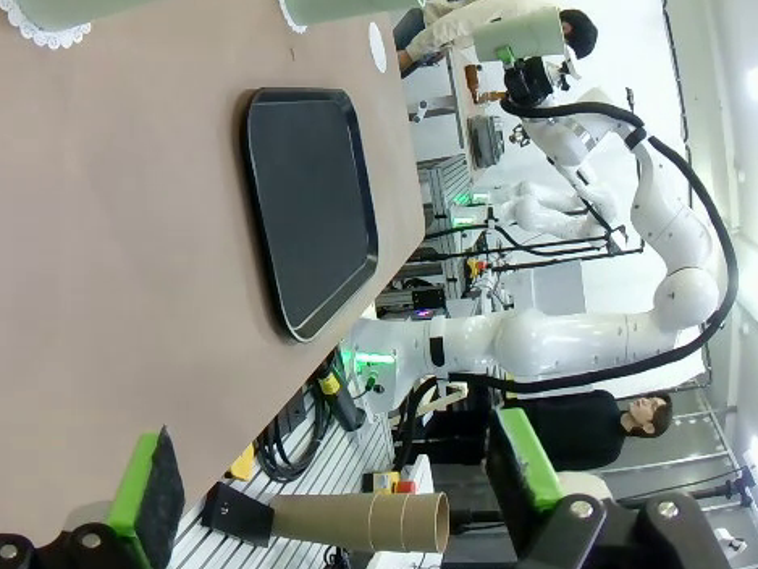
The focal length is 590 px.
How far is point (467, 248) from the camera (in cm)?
273.5
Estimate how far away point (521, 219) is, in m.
2.77
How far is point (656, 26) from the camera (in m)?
3.14
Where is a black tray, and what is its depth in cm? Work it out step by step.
Pixel: (304, 151)
Endpoints: (292, 89), (333, 315)
Size in the image = √((333 - 292)² + (315 - 89)²) = 230 px
Real size ≈ 28.1 cm
Depth = focal length · real size / size in the image = 590 · 28.1 / 230 = 72.1 cm
